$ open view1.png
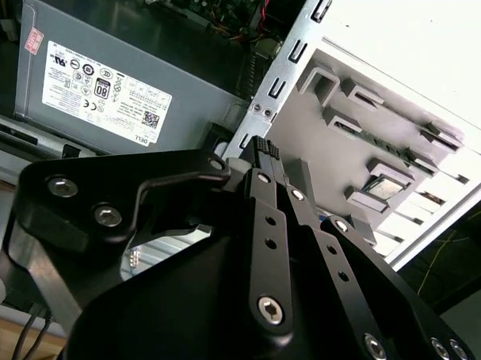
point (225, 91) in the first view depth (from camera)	192 millimetres
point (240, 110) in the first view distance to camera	197 millimetres
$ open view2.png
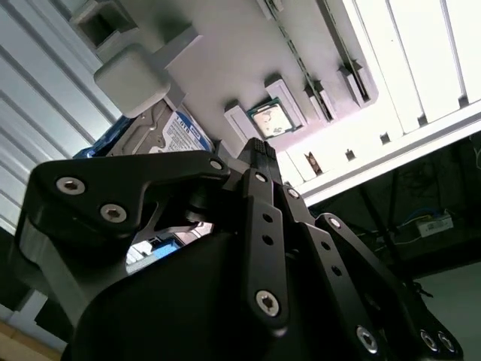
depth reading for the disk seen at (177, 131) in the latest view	255 millimetres
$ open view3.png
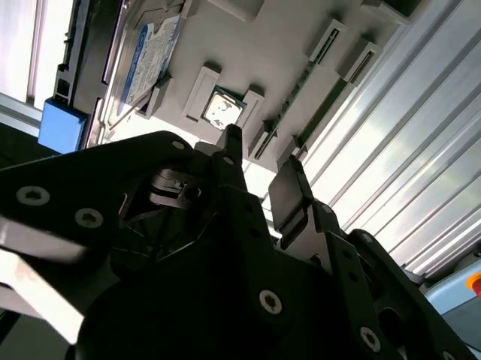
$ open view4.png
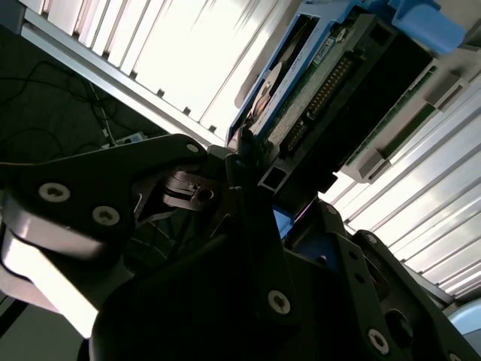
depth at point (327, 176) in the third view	348 millimetres
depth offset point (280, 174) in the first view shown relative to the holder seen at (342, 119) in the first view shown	-195 millimetres
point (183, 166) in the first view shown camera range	103 millimetres
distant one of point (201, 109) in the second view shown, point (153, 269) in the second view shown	point (201, 109) in the second view shown
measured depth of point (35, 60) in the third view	289 millimetres
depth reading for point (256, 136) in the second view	307 millimetres
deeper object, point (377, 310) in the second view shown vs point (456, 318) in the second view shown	point (456, 318) in the second view shown
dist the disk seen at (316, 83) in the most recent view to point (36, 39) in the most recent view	389 millimetres
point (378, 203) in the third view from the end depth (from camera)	1308 millimetres
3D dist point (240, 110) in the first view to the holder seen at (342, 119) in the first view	175 millimetres
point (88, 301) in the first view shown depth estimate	64 millimetres
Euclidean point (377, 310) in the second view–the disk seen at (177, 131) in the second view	205 millimetres
